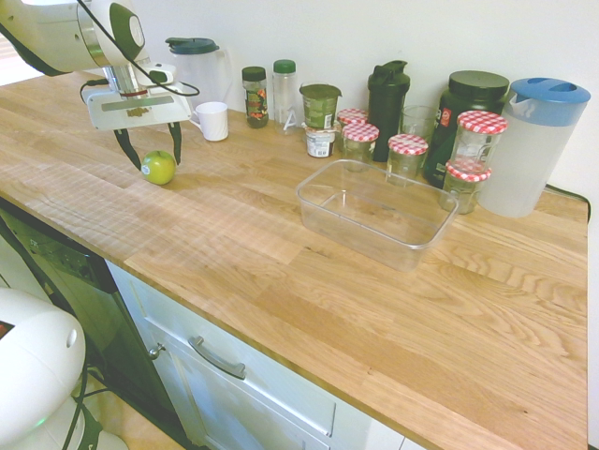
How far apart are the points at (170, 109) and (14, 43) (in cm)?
26.2
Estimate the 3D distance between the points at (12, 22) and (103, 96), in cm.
22.7
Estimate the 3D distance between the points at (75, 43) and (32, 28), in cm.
5.4
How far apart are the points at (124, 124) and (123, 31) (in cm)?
21.6
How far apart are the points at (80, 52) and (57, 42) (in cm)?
3.0
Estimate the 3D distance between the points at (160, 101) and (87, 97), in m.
0.135
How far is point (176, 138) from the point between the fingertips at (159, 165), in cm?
8.2
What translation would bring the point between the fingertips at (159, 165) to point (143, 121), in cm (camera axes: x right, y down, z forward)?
-0.5, -7.8, -7.3
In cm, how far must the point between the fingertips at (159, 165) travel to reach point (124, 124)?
11.2
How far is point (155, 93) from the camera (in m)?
0.721
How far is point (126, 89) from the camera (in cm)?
69.0
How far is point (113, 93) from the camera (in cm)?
71.5
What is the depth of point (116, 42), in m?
0.571
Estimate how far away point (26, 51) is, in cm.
54.9
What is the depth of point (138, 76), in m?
0.685
